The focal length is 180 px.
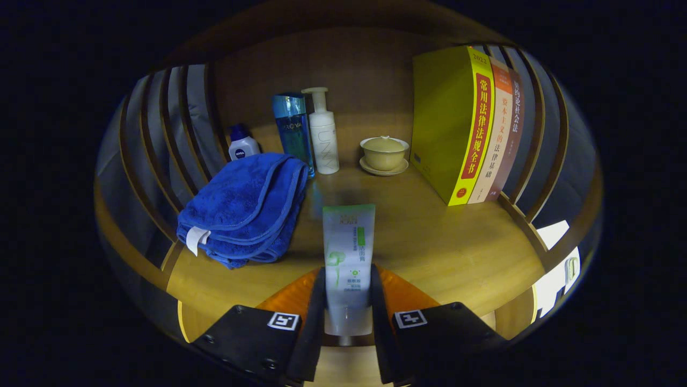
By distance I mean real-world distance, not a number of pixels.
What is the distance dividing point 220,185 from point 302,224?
12.6 cm

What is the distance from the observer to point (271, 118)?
11.14 inches

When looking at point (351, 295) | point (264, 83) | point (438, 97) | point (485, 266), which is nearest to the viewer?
point (351, 295)

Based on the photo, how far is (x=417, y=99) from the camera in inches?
9.83

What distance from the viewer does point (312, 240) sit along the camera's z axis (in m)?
0.198

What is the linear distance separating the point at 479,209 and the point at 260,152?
0.429m

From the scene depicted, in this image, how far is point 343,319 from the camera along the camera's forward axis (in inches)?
3.74

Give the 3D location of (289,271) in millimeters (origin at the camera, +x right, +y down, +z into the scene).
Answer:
(-62, 84, 162)

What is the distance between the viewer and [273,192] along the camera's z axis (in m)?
0.185

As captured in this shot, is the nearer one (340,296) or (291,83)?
(340,296)

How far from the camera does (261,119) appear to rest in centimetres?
28.1

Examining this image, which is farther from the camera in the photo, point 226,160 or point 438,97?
point 226,160

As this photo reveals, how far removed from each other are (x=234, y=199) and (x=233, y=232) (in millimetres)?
42

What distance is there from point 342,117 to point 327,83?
0.280 ft

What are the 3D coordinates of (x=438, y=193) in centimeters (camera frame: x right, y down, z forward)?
(14.4, -1.3, 25.5)

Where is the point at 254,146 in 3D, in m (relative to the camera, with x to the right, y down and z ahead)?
(-0.184, -0.123, 0.297)

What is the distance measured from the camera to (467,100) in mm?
132

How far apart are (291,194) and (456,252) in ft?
0.665

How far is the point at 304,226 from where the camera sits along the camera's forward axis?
0.713ft

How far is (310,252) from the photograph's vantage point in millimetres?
183

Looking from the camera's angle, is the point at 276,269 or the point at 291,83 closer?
the point at 276,269

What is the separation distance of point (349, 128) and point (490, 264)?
336mm

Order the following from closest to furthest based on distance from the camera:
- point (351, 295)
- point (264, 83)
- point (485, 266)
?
point (351, 295), point (485, 266), point (264, 83)
